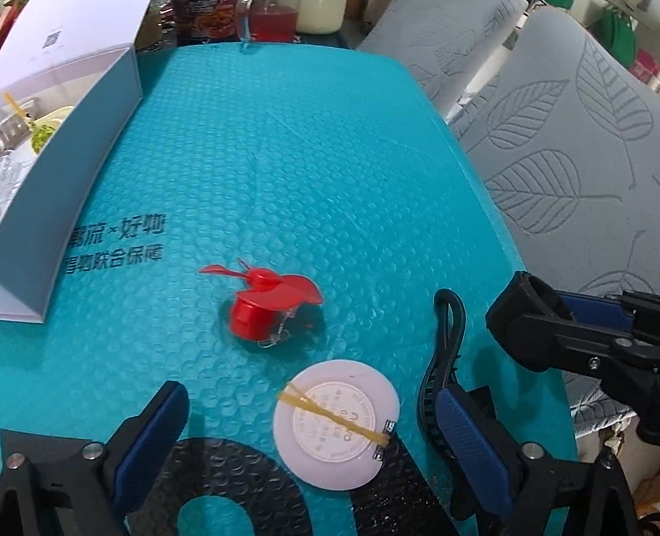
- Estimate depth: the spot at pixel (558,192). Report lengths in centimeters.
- 25.3 centimeters
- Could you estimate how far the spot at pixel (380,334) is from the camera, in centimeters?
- 15.0 centimeters
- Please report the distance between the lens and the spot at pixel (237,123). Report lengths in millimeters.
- 213 millimeters
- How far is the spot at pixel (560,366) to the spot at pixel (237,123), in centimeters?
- 24.7 centimeters
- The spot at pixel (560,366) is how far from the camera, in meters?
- 0.092 meters
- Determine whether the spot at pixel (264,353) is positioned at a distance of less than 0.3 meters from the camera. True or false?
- True
